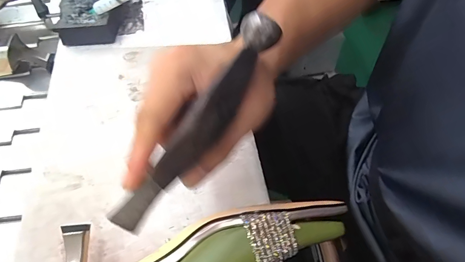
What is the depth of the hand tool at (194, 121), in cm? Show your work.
Edges: (274, 20), (127, 231)
True span across the view ≈ 16.4 cm
Span in pixels = √((274 − 127)² + (231 − 20)²) = 257 px
Focal length ≈ 340 px
Distance from the camera = focal length × true span / span in pixels = 340 × 16.4 / 257 = 21.7 cm
